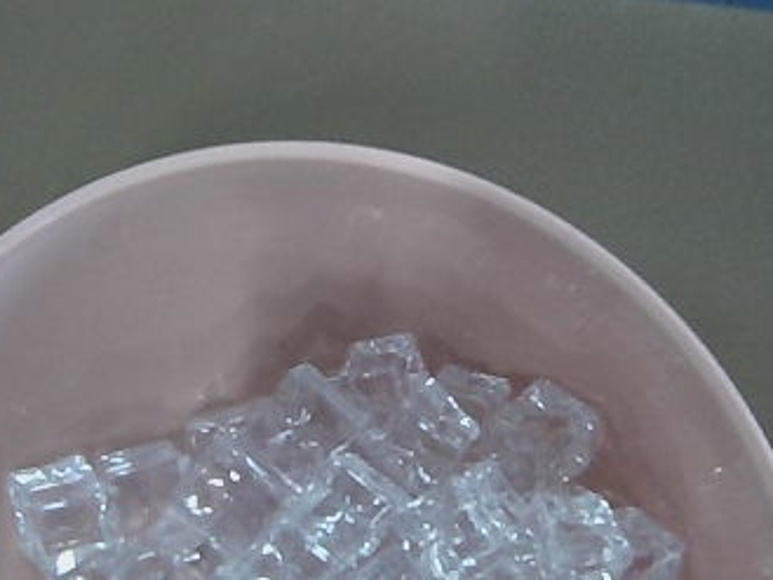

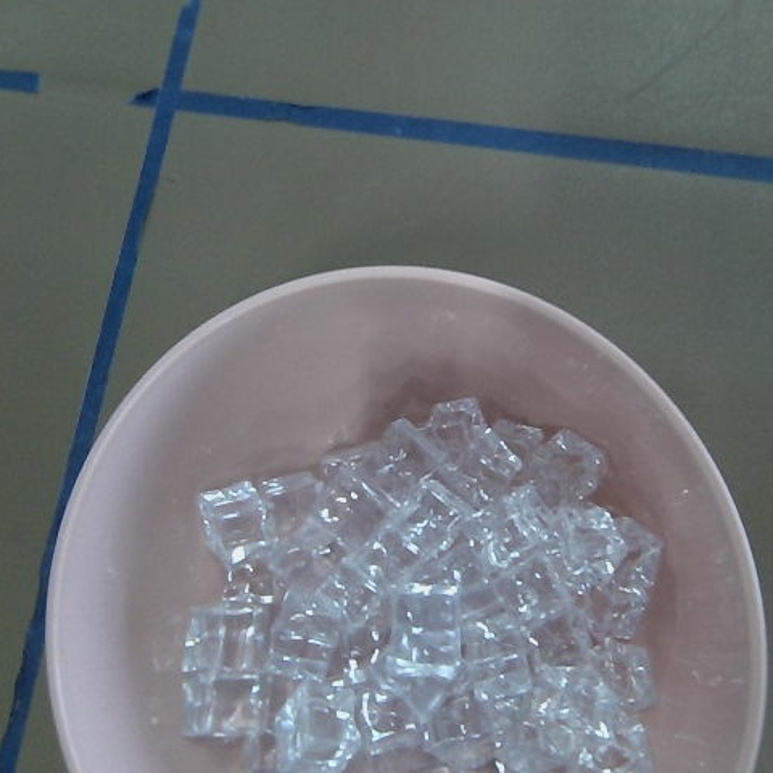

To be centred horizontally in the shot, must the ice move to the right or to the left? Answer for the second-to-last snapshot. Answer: right
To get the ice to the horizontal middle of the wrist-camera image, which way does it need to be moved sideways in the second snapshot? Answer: right
